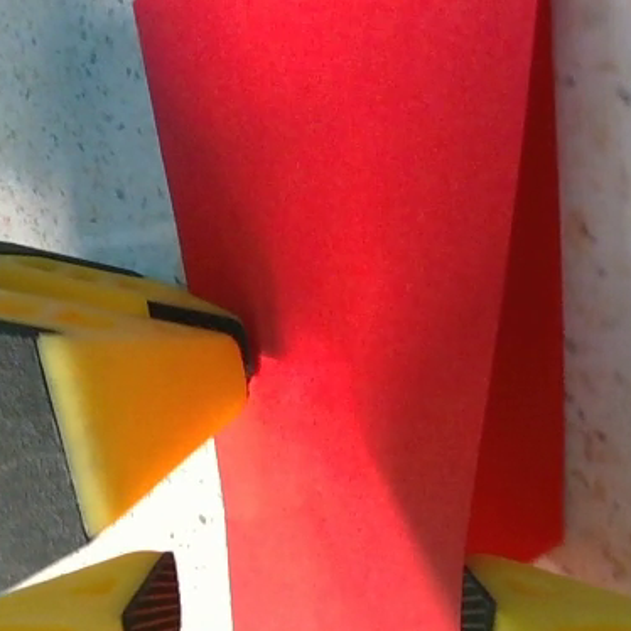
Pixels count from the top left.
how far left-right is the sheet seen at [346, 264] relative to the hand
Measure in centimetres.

0.7 to the right

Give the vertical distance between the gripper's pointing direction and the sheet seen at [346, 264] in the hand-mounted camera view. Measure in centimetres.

3.3 up

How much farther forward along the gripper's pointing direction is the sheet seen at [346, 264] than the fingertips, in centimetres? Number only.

4.0

